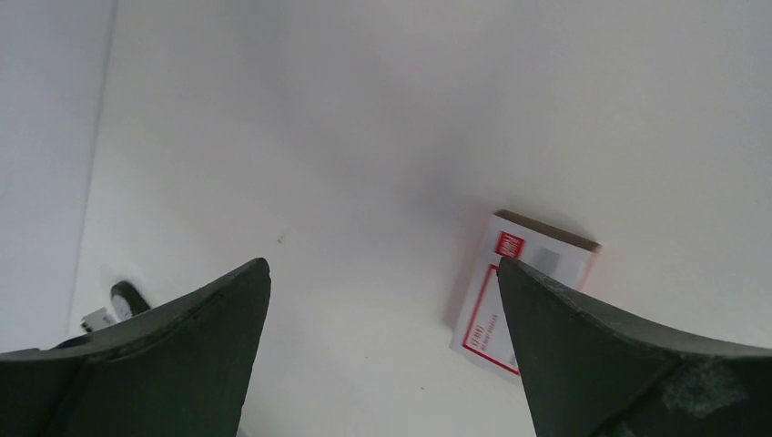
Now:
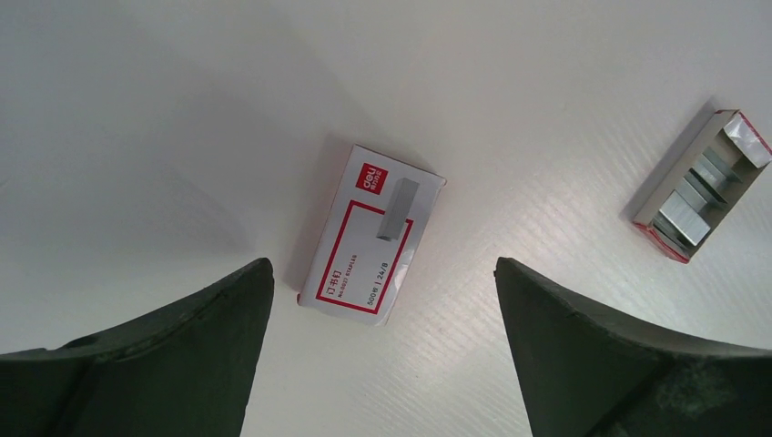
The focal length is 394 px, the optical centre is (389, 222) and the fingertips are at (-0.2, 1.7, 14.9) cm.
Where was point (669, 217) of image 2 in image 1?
out of view
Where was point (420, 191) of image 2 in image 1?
[562, 262]
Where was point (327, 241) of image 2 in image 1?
[470, 299]
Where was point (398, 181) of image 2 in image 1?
[536, 250]
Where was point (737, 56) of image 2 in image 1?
out of view
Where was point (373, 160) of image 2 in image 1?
[510, 229]
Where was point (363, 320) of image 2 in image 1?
[505, 377]
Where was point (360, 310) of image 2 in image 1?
[503, 368]
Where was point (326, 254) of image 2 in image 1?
[469, 309]
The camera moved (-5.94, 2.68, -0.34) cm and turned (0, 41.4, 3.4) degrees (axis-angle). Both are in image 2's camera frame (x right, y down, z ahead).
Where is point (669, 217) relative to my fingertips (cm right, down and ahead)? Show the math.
Same point in image 1: out of view, so can't triangulate
Depth by eye ≈ 19.0 cm
Right of the camera ≈ 13.7 cm
Down from the camera ≈ -0.2 cm
From the fingertips = (right, down, depth) - fingertips = (13.7, -0.2, 19.0) - (-0.2, 1.7, 14.9) = (13.9, -1.9, 4.1) cm
Would closing now pinch that exact spot? no
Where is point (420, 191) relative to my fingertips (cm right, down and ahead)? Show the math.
Same point in image 1: (562, 262)
Lens distortion: small
Corrected for the turn = (562, 262) rotated by (0, -41.4, -3.4) degrees = (266, 259)
Disparity in x = 266 - 420 = -154 px
Pixels from centre = 266 - 389 = -123 px
Depth = (focal length · move right - pixels from centre · move ahead) / disparity = (394 · (-5.94) - (-123) · (-0.34)) / (-154) = (-2340.36 - 41.82) / (-154) = -2382.18 / (-154) = 15.5 cm
Right of the camera = (x - centre x) · depth / focal length = (420 - 389) · 15.5 / 394 = 1.2 cm
Down from the camera = (y - centre y) · depth / focal length = (191 - 222) · 15.5 / 394 = -1.2 cm
From the fingertips = (right, down, depth) - fingertips = (1.2, -1.2, 15.5) - (-0.2, 1.7, 14.9) = (1.4, -2.9, 0.6) cm
Would closing now pinch that exact spot? no
